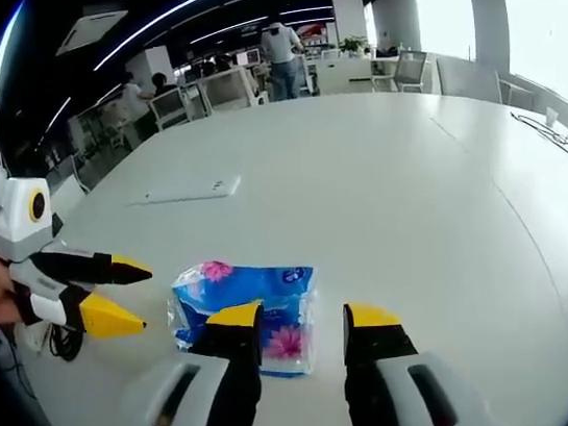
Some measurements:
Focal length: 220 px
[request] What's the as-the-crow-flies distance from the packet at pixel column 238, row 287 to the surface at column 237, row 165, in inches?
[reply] 11 inches
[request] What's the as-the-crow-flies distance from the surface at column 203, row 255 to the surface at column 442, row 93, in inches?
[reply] 43 inches
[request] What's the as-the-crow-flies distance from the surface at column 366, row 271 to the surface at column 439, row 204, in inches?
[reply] 6 inches
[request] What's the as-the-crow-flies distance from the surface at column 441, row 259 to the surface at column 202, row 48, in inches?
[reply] 143 inches
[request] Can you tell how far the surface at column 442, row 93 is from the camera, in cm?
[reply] 69 centimeters
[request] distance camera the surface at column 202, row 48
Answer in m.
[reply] 2.42 meters
